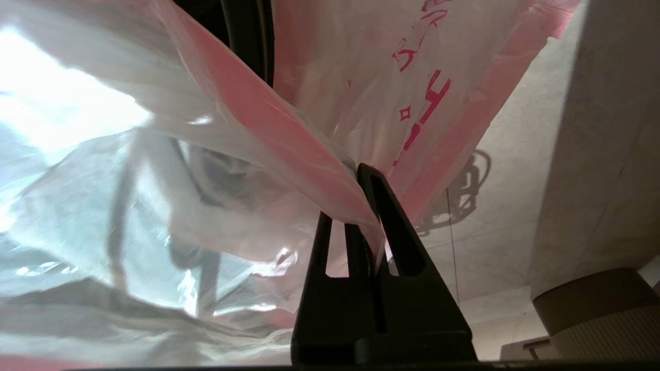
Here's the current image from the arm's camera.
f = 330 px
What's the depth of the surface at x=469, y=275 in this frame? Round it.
Approximately 78 centimetres.
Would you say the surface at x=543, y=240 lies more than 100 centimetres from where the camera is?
No.
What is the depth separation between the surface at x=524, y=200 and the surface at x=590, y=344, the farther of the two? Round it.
Approximately 19 centimetres.
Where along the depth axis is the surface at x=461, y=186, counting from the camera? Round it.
Approximately 56 centimetres.
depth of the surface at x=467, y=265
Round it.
Approximately 74 centimetres.
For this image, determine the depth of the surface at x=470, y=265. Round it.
Approximately 74 centimetres.
